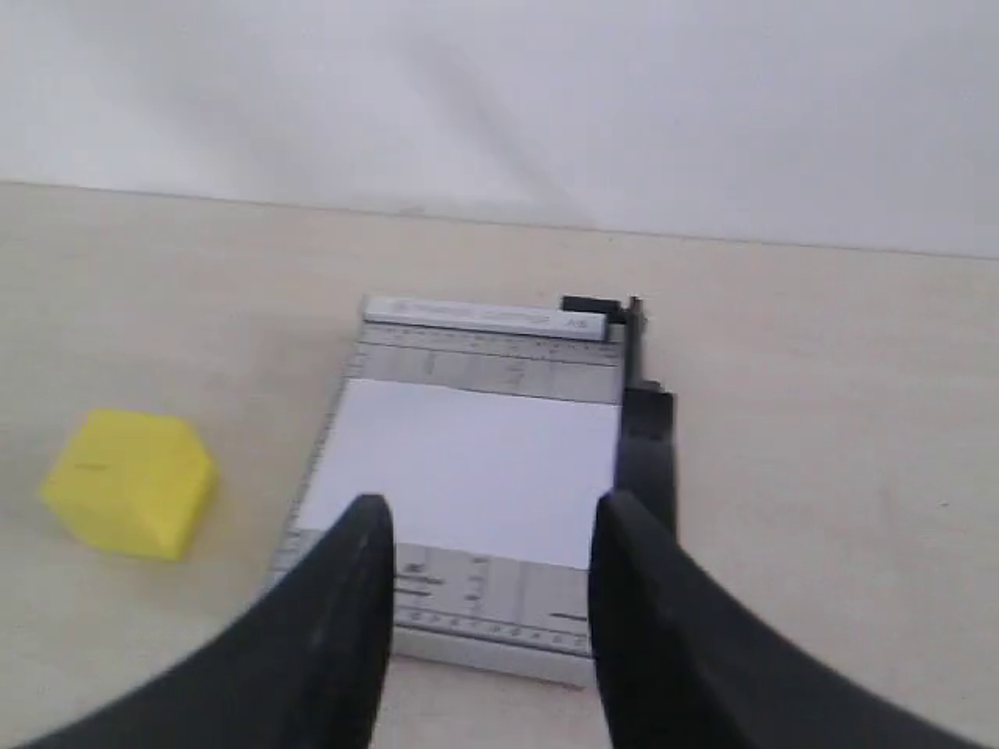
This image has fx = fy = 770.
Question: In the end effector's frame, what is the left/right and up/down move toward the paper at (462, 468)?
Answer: 1.6 cm left, 14.8 cm down.

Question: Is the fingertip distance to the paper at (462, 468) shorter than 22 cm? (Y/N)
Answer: N.

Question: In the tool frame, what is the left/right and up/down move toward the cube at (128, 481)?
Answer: 19.8 cm left, 14.8 cm down.

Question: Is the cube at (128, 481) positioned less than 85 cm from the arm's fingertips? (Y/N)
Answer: Y.

